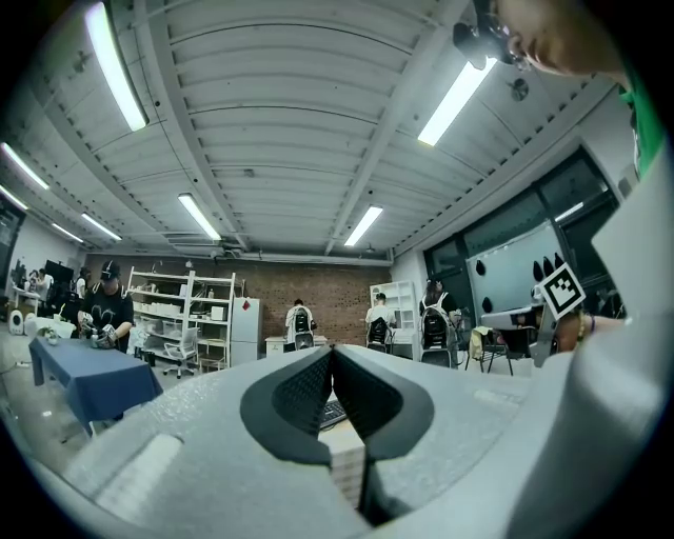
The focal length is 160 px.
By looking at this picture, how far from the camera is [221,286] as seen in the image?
3329 mm

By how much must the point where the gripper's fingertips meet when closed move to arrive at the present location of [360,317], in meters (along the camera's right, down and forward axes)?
(0.688, 1.241, 3.770)

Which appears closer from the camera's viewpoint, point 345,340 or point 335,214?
point 335,214

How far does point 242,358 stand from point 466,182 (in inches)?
190.36

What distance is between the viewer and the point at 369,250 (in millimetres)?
3302

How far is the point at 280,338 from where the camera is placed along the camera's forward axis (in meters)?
3.043

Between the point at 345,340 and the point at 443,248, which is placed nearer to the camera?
the point at 443,248

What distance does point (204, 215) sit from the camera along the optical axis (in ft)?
6.321

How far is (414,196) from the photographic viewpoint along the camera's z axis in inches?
88.22

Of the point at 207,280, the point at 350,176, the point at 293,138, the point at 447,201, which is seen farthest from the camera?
the point at 207,280

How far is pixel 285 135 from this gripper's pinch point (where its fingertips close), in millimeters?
1925

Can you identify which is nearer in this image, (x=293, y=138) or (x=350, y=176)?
(x=293, y=138)

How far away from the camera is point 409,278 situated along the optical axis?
3665mm

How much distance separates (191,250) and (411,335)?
207.77 inches

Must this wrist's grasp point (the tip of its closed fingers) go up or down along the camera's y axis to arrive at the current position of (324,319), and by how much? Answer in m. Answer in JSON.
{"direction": "down", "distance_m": 1.220}

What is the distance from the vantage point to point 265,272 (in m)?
3.699

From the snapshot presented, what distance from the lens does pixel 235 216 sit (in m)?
2.571

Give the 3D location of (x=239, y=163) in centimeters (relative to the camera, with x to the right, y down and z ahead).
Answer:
(-113.7, -125.2, 158.1)

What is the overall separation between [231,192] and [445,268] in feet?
13.883

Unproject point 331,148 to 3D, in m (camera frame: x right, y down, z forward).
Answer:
(-0.020, -1.301, 1.532)

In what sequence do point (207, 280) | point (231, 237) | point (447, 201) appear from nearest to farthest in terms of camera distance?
point (447, 201), point (207, 280), point (231, 237)

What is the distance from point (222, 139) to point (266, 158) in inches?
21.60

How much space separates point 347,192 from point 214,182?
1878mm

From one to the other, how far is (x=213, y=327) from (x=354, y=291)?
11.366ft

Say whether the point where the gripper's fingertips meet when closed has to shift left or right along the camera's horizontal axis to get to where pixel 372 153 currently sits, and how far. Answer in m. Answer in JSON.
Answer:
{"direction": "right", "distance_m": 0.392}

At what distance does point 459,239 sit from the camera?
2.661 meters

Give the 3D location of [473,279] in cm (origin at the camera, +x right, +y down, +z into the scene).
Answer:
(255.1, 24.2, 234.7)
